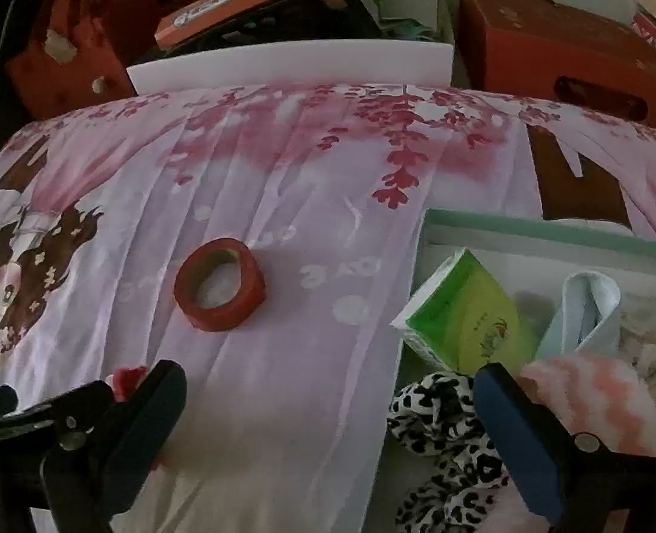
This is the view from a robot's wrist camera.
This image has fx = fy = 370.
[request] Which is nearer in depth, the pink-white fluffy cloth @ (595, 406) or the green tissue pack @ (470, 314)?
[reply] The pink-white fluffy cloth
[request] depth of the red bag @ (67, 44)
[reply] 14.9 inches
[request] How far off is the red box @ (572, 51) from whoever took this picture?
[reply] 12.2 inches
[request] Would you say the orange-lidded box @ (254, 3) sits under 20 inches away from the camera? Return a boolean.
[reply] True
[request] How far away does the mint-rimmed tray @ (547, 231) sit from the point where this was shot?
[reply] 7.4 inches
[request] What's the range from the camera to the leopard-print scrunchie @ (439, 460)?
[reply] 5.5 inches
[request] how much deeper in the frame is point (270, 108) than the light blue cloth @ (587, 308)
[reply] 8.3 inches
